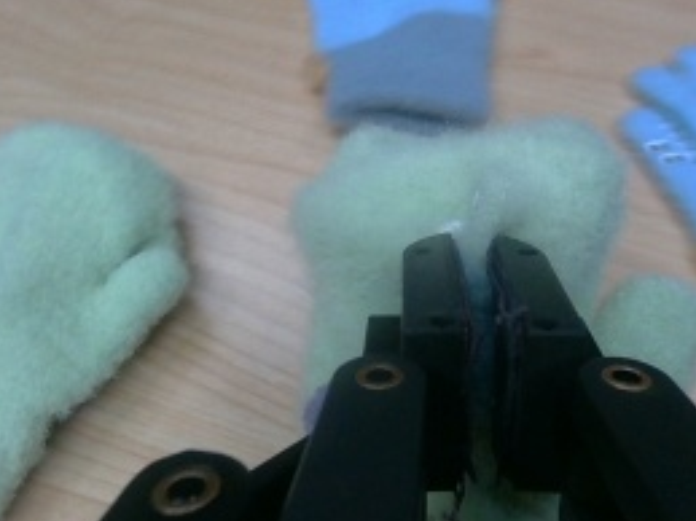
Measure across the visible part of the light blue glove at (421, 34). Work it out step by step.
Physical size ≈ 7.0 cm
Opposite edges: (315, 34), (490, 34)
Apparent size = 490 - 315 = 175 px
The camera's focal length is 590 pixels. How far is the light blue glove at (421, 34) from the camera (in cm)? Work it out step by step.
Distance = focal length * physical size / apparent size = 590 * 7.0 / 175 = 23.6 cm
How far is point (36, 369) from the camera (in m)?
0.142
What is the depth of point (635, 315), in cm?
14.2
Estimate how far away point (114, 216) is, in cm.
16.1
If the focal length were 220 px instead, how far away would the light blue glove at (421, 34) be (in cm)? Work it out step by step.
Distance = focal length * physical size / apparent size = 220 * 7.0 / 175 = 8.8 cm
